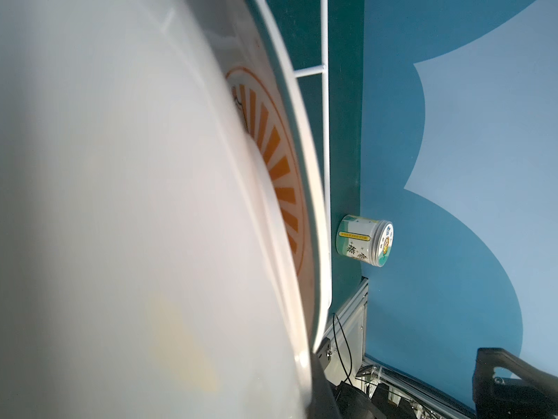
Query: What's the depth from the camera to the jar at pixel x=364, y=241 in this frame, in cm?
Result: approx. 43.1 centimetres
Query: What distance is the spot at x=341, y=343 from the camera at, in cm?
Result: approx. 55.9 centimetres
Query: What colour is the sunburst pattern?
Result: Orange
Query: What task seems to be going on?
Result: Possibly handling dishes at a rack
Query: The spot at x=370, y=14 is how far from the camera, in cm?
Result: approx. 45.8 centimetres
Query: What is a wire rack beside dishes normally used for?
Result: It is normally used to hold dishes while they dry or are stored.
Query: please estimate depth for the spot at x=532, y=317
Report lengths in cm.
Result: approx. 41.8 centimetres
